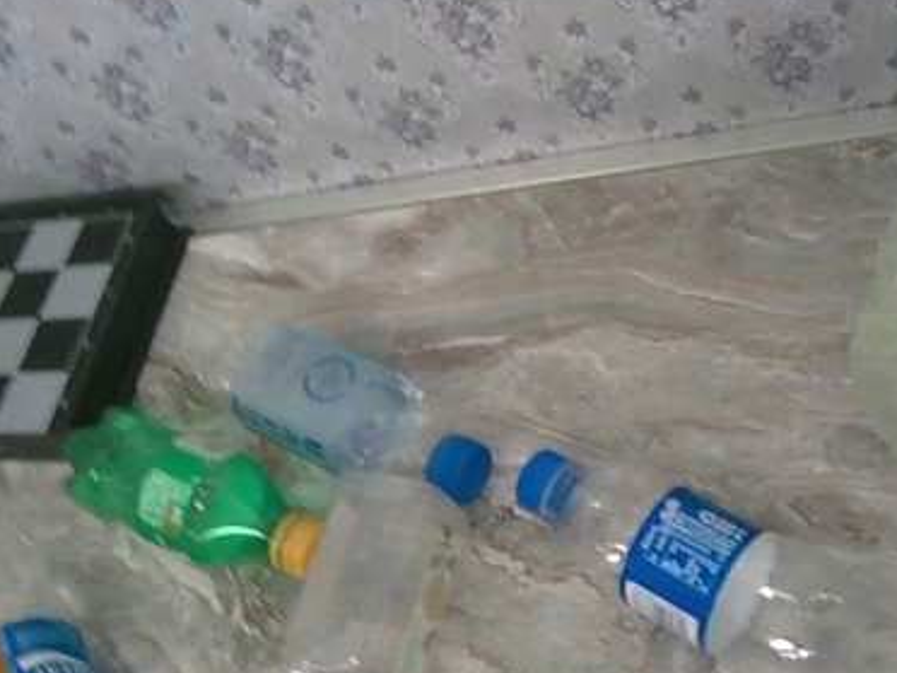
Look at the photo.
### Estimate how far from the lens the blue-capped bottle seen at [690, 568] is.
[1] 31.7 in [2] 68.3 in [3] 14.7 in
3

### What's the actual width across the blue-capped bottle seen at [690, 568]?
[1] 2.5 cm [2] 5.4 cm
2

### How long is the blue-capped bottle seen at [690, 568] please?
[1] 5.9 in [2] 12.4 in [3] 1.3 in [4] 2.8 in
1

